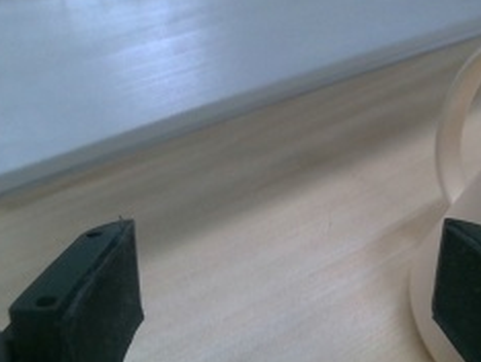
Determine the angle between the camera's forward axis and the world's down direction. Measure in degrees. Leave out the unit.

41

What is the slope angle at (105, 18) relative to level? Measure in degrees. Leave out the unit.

1

